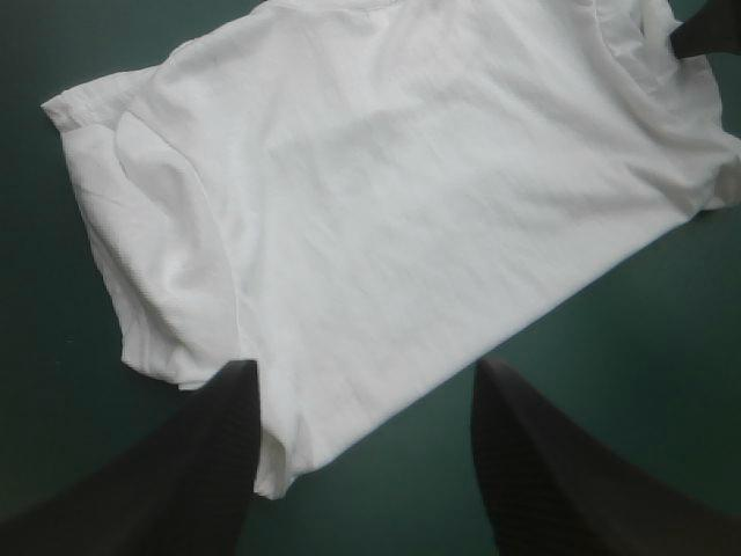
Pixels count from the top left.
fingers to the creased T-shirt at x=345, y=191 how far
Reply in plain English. The creased T-shirt is 27.9 centimeters away.
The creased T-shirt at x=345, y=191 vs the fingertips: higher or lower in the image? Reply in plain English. In the image, the creased T-shirt at x=345, y=191 appears higher than the fingertips.
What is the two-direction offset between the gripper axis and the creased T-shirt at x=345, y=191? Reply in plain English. Shift 1.3 centimeters left and 2.9 centimeters down.
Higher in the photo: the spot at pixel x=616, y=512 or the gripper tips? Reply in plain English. The gripper tips are higher in the photo.
